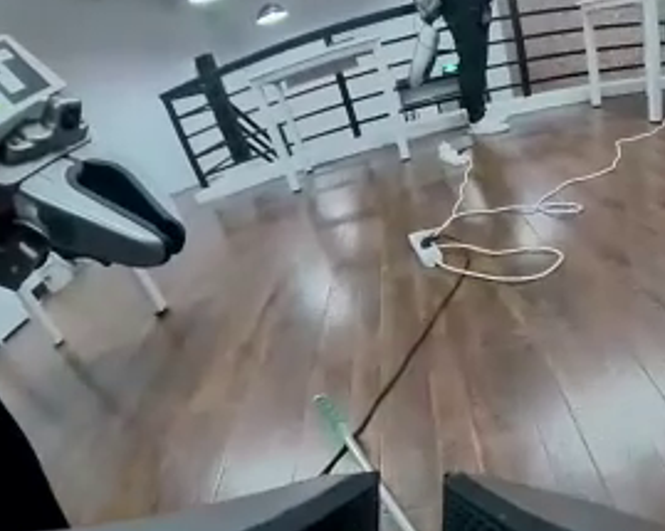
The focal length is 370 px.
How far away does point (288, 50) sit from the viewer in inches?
103.32

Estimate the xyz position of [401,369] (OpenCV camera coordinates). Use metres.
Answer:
(0.137, 0.213, 0.738)

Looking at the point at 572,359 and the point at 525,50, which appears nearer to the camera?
the point at 572,359

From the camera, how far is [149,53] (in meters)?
4.907

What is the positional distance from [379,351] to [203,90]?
313.5 cm

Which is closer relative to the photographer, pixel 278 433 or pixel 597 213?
pixel 278 433

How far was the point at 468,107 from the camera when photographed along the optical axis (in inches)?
84.32

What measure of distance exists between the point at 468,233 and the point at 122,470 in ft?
3.778

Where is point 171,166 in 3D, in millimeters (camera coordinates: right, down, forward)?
(-2262, -1382, 5240)

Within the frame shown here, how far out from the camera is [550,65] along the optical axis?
7.840 ft

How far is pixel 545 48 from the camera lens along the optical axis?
240.4 centimetres

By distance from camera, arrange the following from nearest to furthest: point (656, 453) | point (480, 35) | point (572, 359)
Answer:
point (656, 453) < point (572, 359) < point (480, 35)

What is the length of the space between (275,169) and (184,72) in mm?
3524

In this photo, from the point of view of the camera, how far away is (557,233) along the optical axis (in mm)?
941

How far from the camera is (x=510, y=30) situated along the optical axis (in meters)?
2.347

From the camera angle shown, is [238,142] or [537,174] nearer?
[537,174]

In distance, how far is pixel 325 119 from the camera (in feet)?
9.568

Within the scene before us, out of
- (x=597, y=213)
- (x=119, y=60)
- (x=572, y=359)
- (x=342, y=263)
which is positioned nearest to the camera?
(x=572, y=359)

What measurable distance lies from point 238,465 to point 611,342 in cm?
76.8

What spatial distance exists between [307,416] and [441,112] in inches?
100.26

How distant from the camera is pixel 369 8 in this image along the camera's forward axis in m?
5.127

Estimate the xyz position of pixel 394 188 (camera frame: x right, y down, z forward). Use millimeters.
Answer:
(281, -363, 1737)

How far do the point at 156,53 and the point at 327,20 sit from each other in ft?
8.126
